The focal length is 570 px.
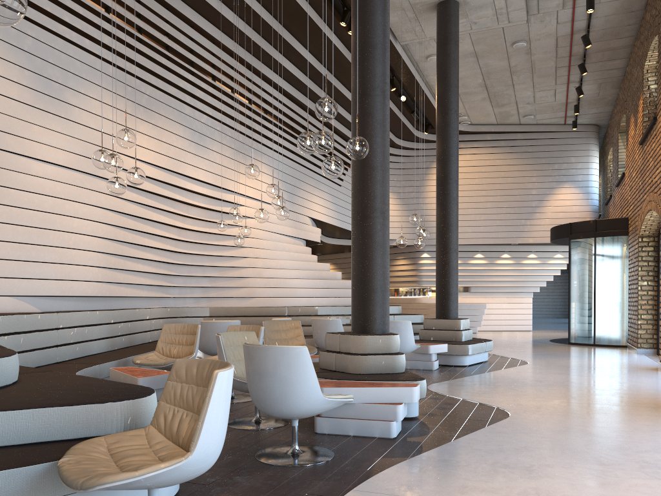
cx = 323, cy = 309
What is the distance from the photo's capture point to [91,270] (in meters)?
6.81

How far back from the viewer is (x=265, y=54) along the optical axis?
33.3 ft

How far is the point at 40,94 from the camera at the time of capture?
6.04 meters

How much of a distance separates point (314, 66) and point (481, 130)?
7311mm

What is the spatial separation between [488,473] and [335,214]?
37.3 ft

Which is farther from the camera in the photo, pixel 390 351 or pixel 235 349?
pixel 390 351

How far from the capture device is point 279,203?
6527mm

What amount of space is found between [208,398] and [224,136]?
7.89 metres

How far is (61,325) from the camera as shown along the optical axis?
604cm

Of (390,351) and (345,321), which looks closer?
(390,351)

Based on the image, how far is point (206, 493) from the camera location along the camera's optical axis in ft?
10.1

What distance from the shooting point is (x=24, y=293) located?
5853 millimetres

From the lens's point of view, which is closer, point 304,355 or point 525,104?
point 304,355

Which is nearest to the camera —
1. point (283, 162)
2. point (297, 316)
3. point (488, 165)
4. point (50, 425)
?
point (50, 425)

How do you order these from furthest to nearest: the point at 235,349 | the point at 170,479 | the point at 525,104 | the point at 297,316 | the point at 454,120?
the point at 525,104 → the point at 297,316 → the point at 454,120 → the point at 235,349 → the point at 170,479

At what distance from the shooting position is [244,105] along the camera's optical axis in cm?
1019

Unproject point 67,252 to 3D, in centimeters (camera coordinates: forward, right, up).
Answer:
(638, -288, 64)

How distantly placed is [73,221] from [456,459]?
16.5ft

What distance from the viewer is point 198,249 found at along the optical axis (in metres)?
9.53

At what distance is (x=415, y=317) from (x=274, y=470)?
834 centimetres

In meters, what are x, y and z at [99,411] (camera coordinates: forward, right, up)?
(2.74, -1.08, -0.49)

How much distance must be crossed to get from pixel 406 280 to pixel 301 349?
603 inches

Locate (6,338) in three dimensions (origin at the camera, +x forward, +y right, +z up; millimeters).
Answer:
(5042, -2809, -252)
